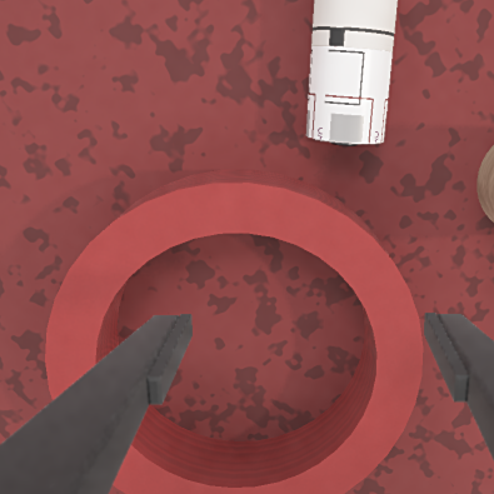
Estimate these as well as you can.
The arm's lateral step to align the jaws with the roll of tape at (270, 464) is 0.5 inches to the left.
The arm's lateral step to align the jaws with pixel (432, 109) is 1.4 inches to the right.
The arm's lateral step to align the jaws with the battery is 0.4 inches to the right.
